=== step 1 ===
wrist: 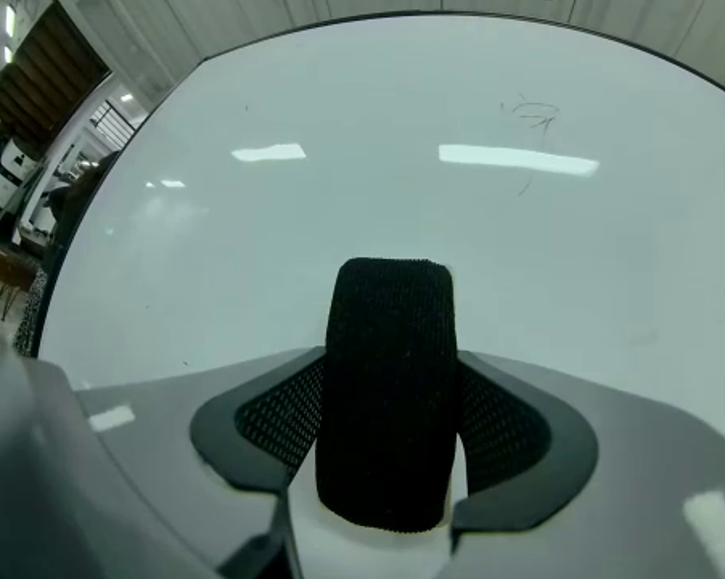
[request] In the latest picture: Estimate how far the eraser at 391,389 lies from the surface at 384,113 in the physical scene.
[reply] 19.1 cm.
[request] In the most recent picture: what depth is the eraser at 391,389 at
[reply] 9.0 cm.
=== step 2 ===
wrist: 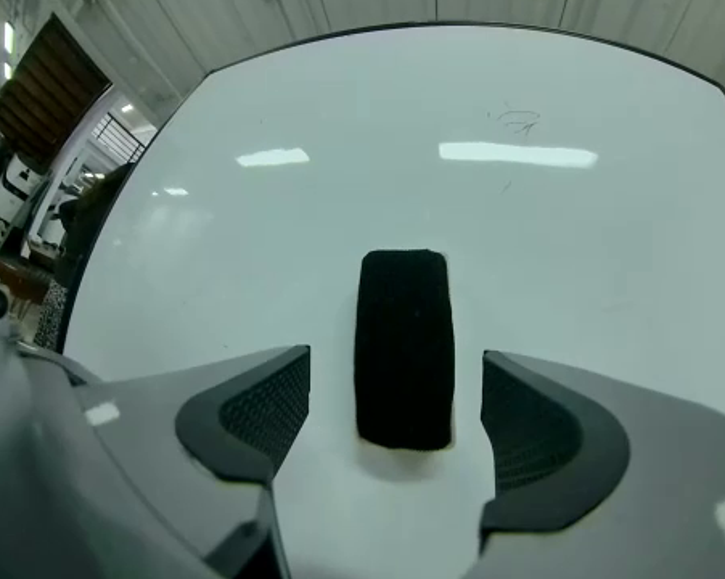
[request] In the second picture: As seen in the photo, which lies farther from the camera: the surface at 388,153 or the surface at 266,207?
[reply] The surface at 266,207.
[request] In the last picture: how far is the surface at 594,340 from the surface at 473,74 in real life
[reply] 27.0 cm.
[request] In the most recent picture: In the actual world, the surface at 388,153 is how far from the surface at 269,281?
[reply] 14.7 cm.
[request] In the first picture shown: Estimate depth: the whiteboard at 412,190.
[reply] 13.8 cm.
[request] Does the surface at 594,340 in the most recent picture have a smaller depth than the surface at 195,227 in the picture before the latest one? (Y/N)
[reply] Y.
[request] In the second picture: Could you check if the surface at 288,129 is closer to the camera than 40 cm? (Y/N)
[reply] Y.
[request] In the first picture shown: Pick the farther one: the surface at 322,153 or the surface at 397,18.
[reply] The surface at 397,18.
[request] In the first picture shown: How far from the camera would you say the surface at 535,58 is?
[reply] 13.1 cm.
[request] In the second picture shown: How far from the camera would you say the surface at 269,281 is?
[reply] 19.8 cm.
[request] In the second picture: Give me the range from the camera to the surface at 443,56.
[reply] 19.5 cm.
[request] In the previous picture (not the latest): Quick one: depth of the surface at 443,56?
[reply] 16.2 cm.
